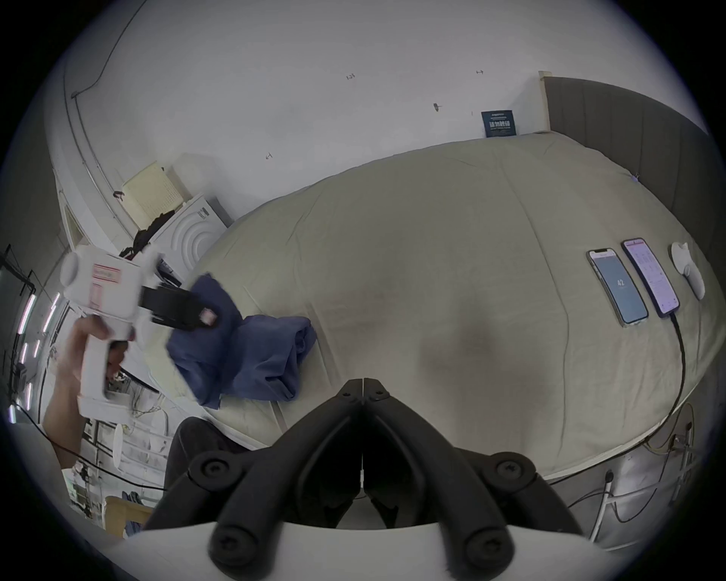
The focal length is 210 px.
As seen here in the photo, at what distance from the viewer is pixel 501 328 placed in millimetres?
233

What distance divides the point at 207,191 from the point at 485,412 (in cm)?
198.9

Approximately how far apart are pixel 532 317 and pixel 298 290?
41.8 centimetres

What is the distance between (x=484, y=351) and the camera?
0.740 feet

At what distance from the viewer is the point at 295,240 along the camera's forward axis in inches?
23.89

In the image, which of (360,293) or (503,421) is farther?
(360,293)

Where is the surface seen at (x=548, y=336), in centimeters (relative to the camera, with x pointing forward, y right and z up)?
(19.6, 22.8, -5.6)

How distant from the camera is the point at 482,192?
1.392 feet

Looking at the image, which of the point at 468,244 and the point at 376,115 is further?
the point at 376,115

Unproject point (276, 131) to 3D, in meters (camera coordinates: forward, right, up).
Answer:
(0.950, -0.502, 0.921)

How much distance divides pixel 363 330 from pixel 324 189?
0.772 metres

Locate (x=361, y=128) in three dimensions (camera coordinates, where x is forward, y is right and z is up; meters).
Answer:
(0.913, -0.010, 0.842)

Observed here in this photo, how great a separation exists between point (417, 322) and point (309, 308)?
0.202 metres

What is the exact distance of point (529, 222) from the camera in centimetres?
31.3

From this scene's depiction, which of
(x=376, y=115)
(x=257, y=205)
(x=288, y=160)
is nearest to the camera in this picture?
(x=376, y=115)

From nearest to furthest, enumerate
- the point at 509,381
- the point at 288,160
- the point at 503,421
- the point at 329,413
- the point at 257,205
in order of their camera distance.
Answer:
the point at 329,413
the point at 503,421
the point at 509,381
the point at 288,160
the point at 257,205

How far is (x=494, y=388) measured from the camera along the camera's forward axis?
193mm

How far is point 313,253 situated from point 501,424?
1.622 feet

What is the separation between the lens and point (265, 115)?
869mm

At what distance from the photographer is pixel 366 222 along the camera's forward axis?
1.687 ft

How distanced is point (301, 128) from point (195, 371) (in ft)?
4.058

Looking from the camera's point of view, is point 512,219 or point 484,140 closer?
point 512,219

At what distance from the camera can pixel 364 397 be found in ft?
0.293
